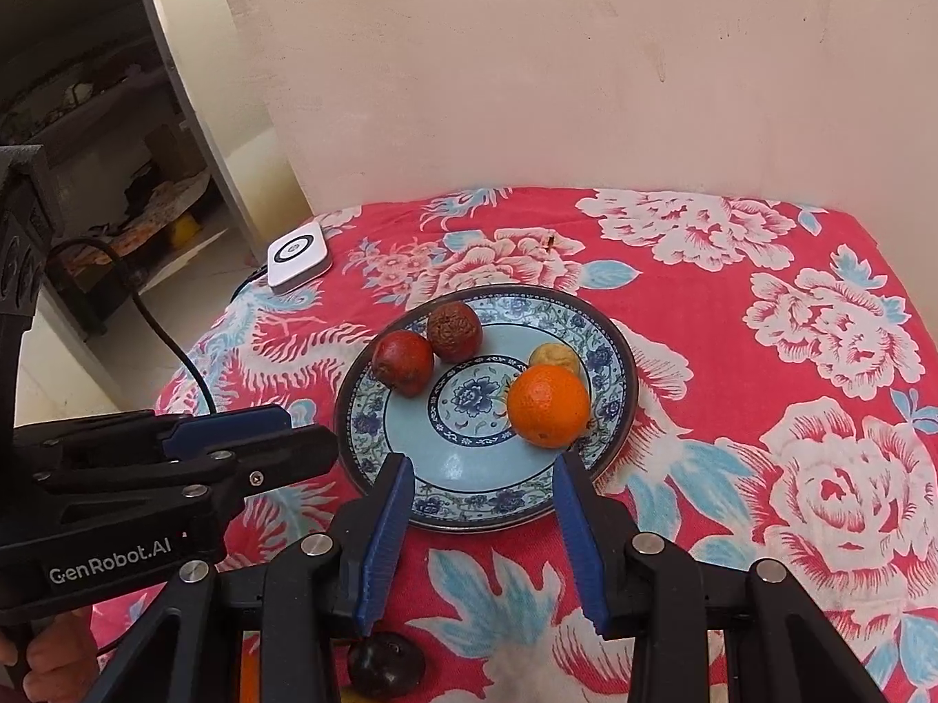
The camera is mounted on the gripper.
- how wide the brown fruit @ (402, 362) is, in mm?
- 31 mm
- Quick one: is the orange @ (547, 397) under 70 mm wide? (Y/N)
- Y
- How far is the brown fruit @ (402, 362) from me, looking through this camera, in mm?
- 202 mm
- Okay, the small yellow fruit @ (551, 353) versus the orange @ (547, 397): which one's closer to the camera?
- The orange
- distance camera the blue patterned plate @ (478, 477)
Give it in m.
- 0.178 m
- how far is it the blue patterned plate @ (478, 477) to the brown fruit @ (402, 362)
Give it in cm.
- 6.6 cm
